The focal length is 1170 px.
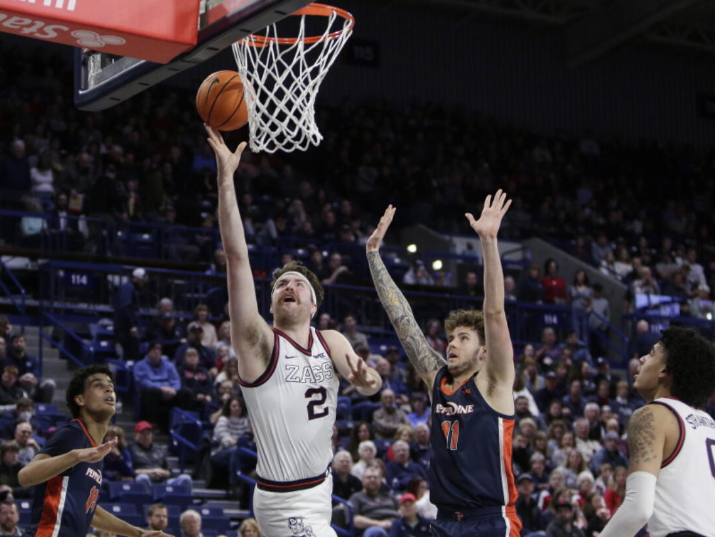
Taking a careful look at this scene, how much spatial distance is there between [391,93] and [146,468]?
15.7m

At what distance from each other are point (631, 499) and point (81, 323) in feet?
39.6

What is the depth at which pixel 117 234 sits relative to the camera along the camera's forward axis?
17.3 m

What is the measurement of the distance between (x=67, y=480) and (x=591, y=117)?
24.8 m

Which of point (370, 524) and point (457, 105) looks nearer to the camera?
point (370, 524)

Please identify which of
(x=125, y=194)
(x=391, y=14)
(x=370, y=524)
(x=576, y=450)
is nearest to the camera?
(x=370, y=524)

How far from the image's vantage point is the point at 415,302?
18.8 metres

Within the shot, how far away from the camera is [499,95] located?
28.6 metres

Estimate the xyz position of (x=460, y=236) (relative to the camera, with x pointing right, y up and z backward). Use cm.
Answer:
(204, 62, -2326)

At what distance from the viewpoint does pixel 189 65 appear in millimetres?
5919

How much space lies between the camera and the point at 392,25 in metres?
27.3

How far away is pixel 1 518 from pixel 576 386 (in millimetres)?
9069

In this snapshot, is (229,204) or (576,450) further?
(576,450)

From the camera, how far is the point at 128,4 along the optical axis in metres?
5.68

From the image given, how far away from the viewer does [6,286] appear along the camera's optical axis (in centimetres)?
1619

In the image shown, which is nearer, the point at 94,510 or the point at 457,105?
the point at 94,510

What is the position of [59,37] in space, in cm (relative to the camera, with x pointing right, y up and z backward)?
(-147, 114, -577)

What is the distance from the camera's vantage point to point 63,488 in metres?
6.52

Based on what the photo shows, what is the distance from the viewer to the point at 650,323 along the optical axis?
20836 millimetres

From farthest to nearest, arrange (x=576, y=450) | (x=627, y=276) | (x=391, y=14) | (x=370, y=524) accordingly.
(x=391, y=14) → (x=627, y=276) → (x=576, y=450) → (x=370, y=524)

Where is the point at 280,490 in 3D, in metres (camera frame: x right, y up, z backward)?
(-0.38, -1.11, -5.85)

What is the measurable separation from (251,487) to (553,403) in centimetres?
517

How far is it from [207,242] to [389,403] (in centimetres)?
532
